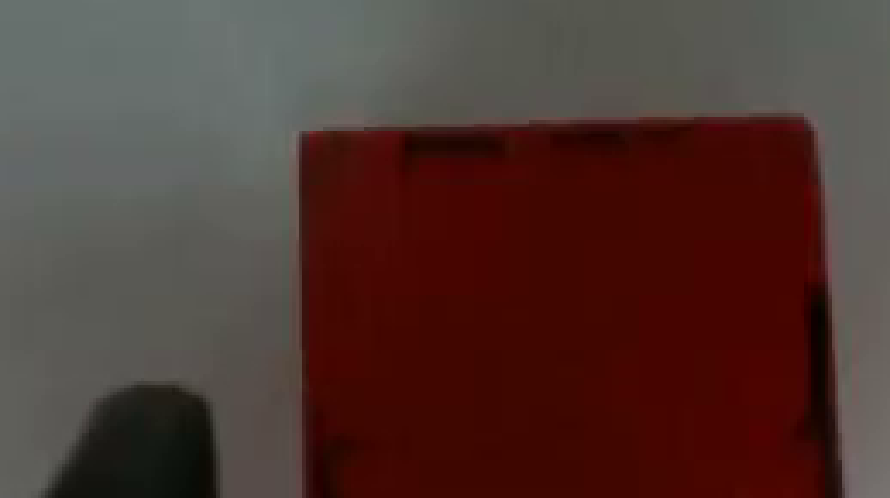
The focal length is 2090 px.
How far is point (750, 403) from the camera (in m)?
0.193
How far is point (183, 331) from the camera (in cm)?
25.0
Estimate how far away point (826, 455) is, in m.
0.193
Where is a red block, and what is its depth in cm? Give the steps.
Location: (572, 372)
Endpoints: (307, 397), (833, 388)
Size in pixels = sqrt((833 - 307)**2 + (397 - 388)**2) = 526 px
Physical size ~ 4.9 cm
Distance = focal length * physical size / size in pixels = 2090 * 4.9 / 526 = 19.5 cm
